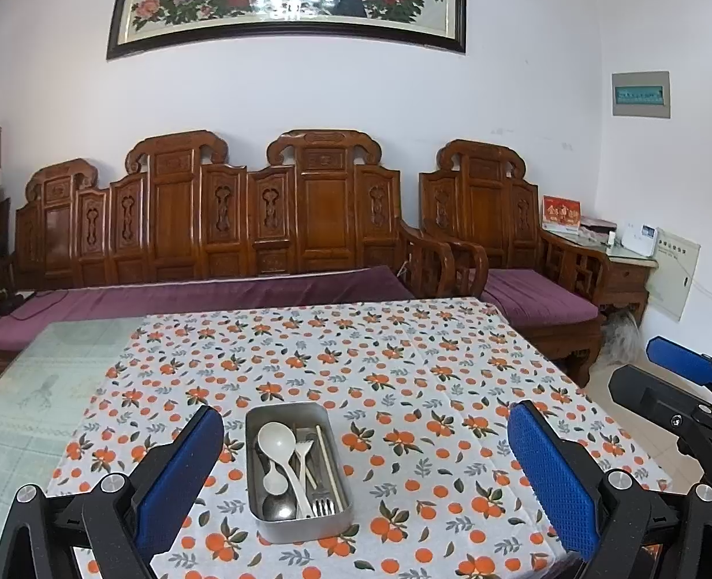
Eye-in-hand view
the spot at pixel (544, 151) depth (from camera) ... 1.75 metres.
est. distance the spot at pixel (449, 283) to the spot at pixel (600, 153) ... 1.68 metres.
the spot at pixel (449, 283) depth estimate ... 1.13 metres.
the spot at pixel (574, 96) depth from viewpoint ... 1.65 metres.
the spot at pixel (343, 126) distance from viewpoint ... 1.56 metres.
